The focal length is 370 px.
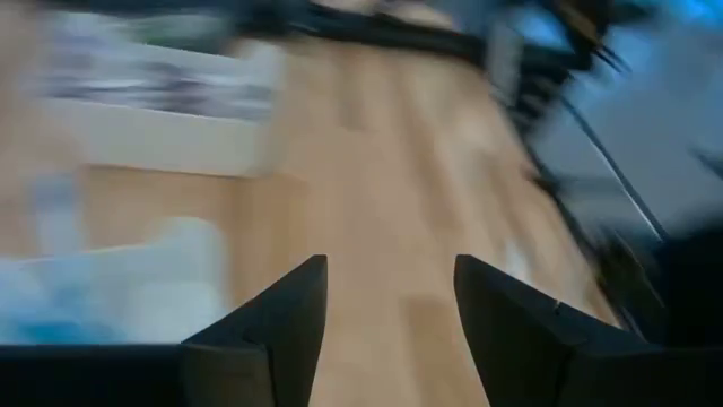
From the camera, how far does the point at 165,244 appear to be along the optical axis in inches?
12.41

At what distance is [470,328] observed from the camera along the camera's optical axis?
9.3 centimetres

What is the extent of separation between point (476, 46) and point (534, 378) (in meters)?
0.675

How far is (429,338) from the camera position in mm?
320

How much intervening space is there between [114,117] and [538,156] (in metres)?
0.508

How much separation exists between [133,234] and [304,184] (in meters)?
0.163

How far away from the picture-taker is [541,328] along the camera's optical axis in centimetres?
6.5

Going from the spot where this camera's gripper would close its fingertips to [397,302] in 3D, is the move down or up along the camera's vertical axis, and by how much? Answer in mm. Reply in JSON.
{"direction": "down", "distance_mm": 68}

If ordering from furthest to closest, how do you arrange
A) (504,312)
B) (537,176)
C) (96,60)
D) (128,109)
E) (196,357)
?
(537,176) > (96,60) > (128,109) > (504,312) > (196,357)

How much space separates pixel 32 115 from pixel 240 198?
227mm

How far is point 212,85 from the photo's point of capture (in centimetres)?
35.6

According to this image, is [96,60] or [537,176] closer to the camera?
[96,60]

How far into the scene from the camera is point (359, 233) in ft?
1.217

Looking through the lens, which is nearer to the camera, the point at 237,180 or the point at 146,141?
the point at 146,141

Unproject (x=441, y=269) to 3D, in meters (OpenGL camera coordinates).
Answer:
(0.077, -0.063, -0.367)

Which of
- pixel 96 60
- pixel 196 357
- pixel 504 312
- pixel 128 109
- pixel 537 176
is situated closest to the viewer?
pixel 196 357

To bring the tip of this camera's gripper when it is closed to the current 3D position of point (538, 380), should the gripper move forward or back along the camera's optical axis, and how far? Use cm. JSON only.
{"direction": "back", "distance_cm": 4.3}

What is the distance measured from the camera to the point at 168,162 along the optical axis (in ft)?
1.166

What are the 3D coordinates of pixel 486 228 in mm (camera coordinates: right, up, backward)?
(139, -25, -414)

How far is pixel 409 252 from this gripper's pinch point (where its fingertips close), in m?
0.265

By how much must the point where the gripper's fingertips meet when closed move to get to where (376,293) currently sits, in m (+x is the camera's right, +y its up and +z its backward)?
(0.002, -0.060, -0.225)

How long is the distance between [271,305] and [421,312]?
28.3 cm

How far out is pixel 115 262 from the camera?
27.4 centimetres

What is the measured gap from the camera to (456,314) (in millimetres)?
340

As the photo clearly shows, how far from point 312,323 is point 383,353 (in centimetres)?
24.3

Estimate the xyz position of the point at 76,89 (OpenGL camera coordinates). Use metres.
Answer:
(-0.233, 0.095, -0.293)

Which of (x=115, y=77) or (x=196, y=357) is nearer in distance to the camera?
(x=196, y=357)
